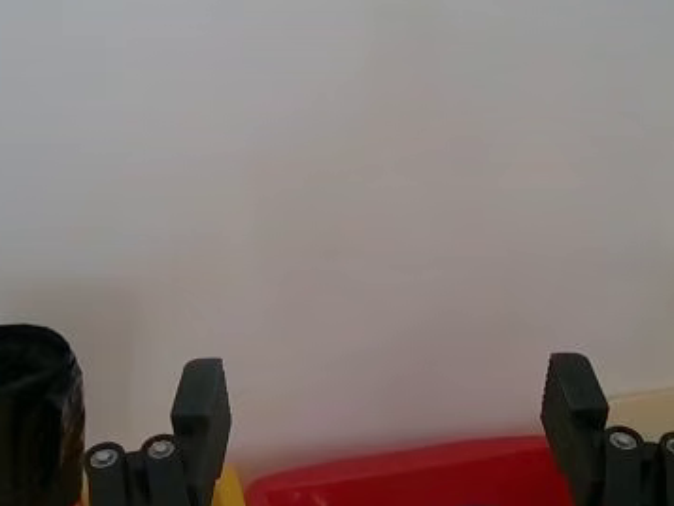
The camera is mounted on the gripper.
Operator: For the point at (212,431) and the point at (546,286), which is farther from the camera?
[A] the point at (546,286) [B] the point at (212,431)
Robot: A
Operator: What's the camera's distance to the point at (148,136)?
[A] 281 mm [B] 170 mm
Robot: A
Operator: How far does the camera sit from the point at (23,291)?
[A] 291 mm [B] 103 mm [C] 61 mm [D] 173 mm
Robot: A
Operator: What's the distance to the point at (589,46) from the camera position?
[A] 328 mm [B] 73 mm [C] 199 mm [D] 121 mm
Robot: A
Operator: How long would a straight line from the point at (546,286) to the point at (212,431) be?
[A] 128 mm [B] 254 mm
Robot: B
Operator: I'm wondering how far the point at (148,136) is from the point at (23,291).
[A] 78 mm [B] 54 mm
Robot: A
